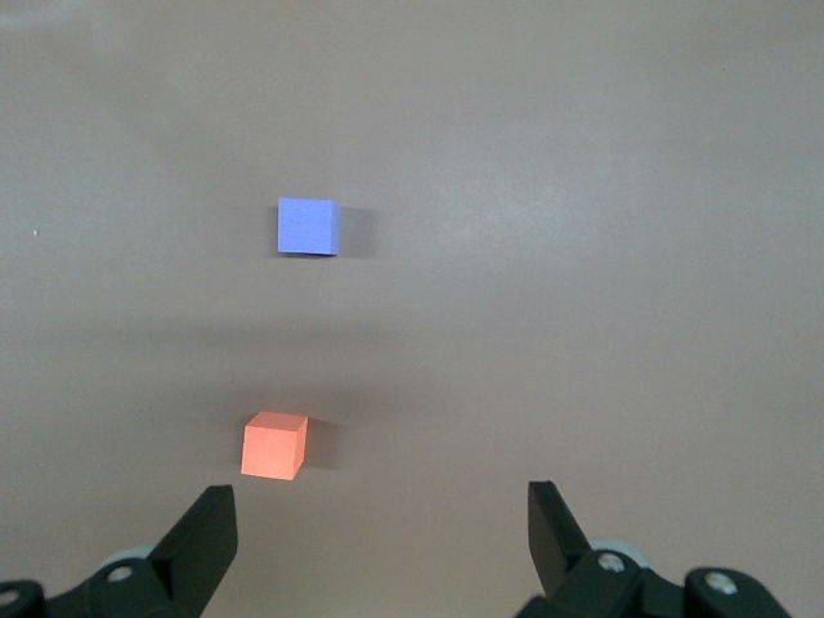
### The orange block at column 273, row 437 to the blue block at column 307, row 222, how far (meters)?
That's roughly 0.252 m.

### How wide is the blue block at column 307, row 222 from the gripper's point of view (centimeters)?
The blue block at column 307, row 222: about 6.7 cm.

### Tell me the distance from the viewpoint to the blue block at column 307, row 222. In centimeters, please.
Estimated at 55.0 cm.

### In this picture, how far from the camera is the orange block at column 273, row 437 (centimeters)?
Roughly 58.1 cm from the viewpoint.

